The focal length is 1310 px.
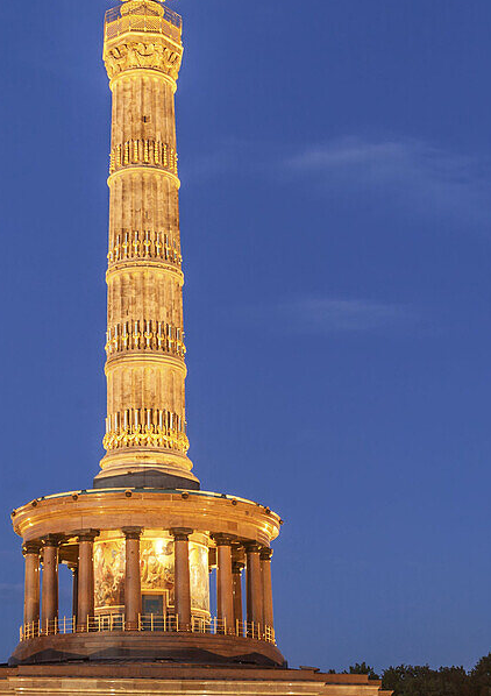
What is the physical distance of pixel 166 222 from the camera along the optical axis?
53.9 m

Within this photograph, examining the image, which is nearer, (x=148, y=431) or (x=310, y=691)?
(x=310, y=691)

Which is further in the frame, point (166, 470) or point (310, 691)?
point (166, 470)

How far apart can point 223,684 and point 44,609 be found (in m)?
10.3

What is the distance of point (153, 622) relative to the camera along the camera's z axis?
46.6 meters

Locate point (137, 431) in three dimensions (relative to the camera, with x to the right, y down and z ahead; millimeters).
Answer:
(-4163, 3214, 50419)

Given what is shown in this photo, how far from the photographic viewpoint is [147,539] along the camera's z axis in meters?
48.3

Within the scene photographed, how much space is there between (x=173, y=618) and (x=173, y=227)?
1646cm

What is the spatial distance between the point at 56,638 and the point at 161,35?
2570cm

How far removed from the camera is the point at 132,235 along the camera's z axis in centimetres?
5316

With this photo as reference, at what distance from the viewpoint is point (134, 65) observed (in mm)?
55562

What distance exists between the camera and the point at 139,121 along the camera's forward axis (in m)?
55.0

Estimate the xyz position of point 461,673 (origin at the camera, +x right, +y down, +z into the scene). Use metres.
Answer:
(13.08, 19.73, 79.60)

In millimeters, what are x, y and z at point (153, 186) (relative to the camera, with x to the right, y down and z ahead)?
(-3822, -6645, 53961)

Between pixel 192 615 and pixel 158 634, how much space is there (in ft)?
11.8

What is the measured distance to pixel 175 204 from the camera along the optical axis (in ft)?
181

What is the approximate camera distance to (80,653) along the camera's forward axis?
146ft

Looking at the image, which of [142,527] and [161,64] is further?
[161,64]

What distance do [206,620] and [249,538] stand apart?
3517 mm

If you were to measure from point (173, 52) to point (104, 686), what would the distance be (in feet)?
93.1

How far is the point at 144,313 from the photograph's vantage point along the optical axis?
2049 inches
